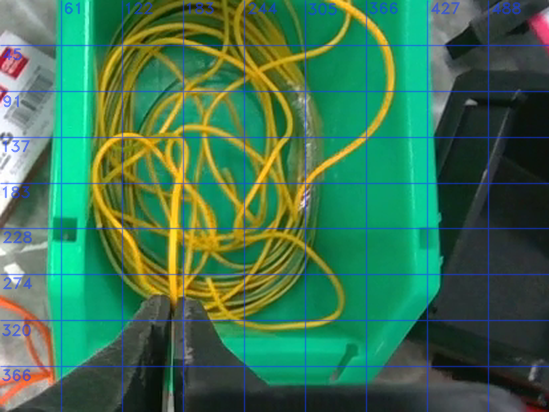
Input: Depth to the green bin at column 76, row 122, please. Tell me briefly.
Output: Maybe 15.9 cm.
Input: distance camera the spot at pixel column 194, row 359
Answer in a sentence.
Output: That's 9.4 cm.
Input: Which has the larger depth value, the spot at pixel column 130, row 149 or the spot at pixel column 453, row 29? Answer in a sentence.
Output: The spot at pixel column 453, row 29 is more distant.
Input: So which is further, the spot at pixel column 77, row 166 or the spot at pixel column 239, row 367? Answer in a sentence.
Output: It's the spot at pixel column 77, row 166.
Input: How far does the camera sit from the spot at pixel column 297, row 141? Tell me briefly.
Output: Around 25.2 cm.
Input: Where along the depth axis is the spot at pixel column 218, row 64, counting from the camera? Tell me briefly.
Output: Maybe 24.3 cm.
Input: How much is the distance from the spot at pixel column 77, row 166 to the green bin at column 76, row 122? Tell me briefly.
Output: Looks like 1.3 cm.
